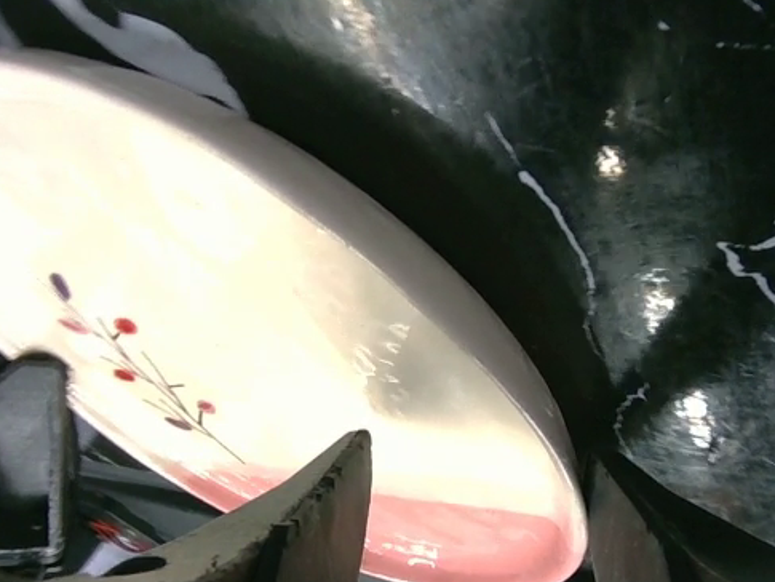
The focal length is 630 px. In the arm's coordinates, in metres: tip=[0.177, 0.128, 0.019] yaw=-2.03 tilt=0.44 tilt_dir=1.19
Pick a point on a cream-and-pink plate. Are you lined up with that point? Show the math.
Cream-and-pink plate: pixel (242, 314)
Where the gripper would land: (473, 445)
Gap right in the picture: about -0.060 m
Gap up in the picture: about 0.022 m
Picture right, in the arm's axes = (cos(yaw), sin(yaw)) = (cos(-2.03), sin(-2.03)) = (-0.443, -0.896)
Picture up, in the arm's axes = (-sin(yaw), cos(yaw)) = (0.896, -0.443)
Move = gap right * picture right + gap up * picture up = -0.060 * (-0.443, -0.896) + 0.022 * (0.896, -0.443) = (0.046, 0.044) m
Goal = tip + move = (0.177, 0.128) + (0.046, 0.044) = (0.223, 0.172) m
Length of the move = sqrt(0.046^2 + 0.044^2) = 0.064 m
Lined up (within 0.02 m)? 0.064 >= 0.02, so no
